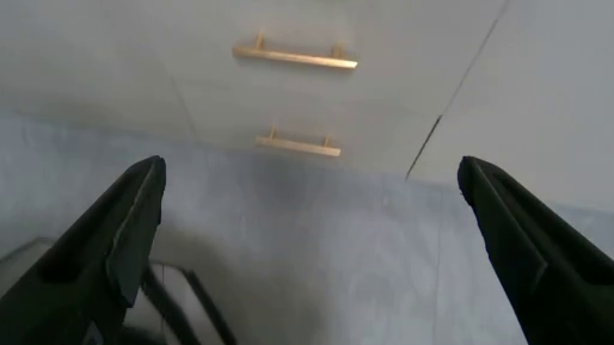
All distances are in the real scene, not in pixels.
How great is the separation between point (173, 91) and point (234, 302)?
40.2cm

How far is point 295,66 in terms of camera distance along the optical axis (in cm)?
51.6

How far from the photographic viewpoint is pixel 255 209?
2.583ft

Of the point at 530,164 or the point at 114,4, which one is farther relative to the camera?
the point at 530,164

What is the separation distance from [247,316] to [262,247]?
0.131m

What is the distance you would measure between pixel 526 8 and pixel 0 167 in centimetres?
99.5

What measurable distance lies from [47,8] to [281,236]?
20.64 inches

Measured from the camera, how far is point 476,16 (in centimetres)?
39.5

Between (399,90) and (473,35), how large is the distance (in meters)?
0.123

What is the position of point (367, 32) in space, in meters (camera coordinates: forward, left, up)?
(0.440, -0.066, 0.155)

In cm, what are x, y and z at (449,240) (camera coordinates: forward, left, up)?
(77.1, -27.2, -13.1)

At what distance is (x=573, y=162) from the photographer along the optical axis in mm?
624

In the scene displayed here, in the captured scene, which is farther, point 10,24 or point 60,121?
point 60,121

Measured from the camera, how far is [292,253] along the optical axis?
2.495 ft

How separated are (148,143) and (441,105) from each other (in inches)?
23.83

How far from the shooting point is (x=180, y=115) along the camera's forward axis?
27.73 inches

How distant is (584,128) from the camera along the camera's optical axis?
539 mm

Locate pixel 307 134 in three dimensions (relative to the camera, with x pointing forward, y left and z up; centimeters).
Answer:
(67.8, 0.1, 6.6)

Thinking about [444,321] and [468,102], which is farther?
[444,321]

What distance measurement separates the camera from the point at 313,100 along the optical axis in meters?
0.583

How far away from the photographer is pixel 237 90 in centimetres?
59.3
